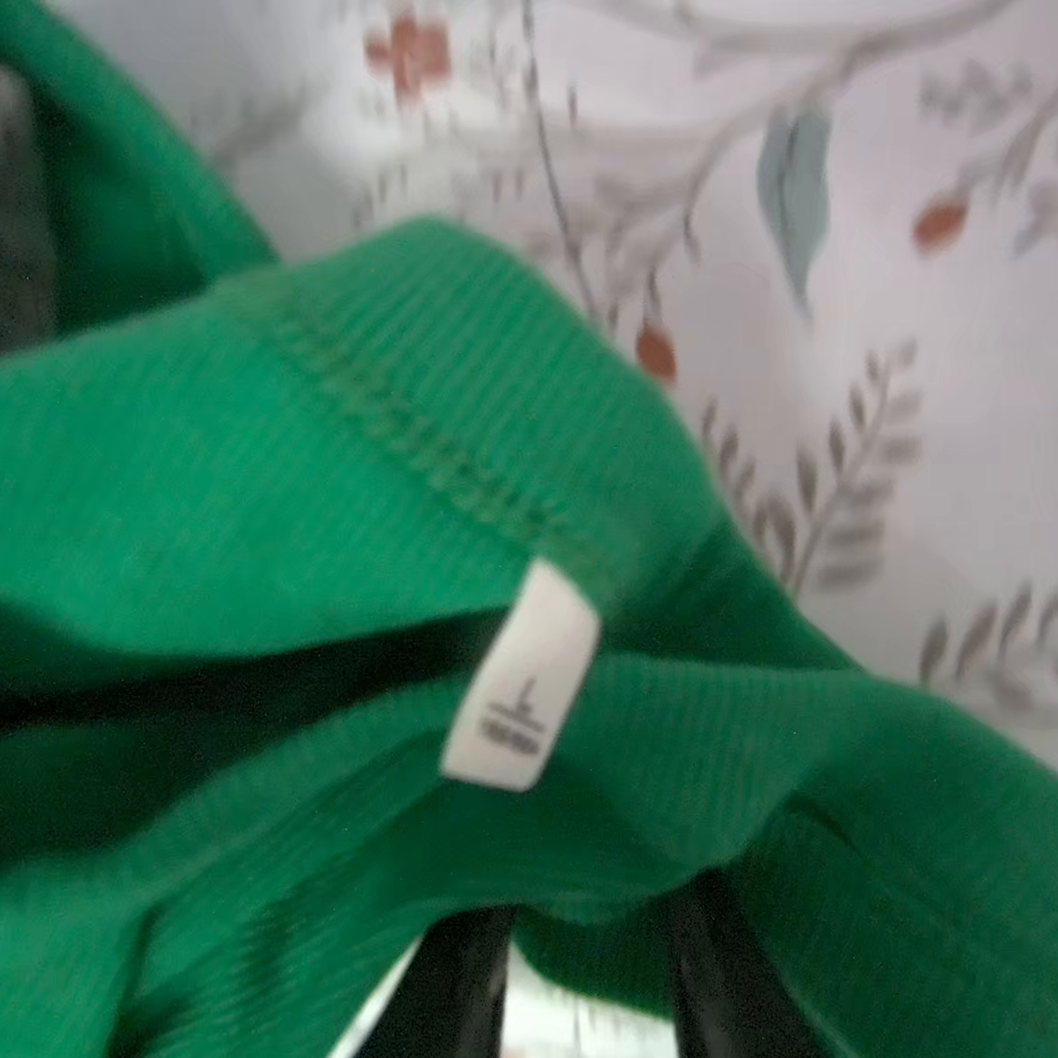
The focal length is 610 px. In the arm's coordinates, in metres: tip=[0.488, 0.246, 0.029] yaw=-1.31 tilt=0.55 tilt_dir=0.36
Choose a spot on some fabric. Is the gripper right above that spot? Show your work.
Fabric: pixel (121, 578)
Spot straight below the gripper: (586, 854)
Gap right in the picture ≈ -0.038 m
Gap up in the picture ≈ 0.042 m
Picture right, in the arm's axes = (cos(yaw), sin(yaw)) = (cos(-1.31), sin(-1.31)) = (0.258, -0.966)
Picture up, in the arm's axes = (-sin(yaw), cos(yaw)) = (0.966, 0.258)
Move = gap right * picture right + gap up * picture up = -0.038 * (0.258, -0.966) + 0.042 * (0.966, 0.258) = (0.031, 0.048) m
Goal = tip + move = (0.488, 0.246) + (0.031, 0.048) = (0.519, 0.294) m
Length of the move = sqrt(0.031^2 + 0.048^2) = 0.057 m
Lined up (within 0.02 m)? 0.057 >= 0.02, so no
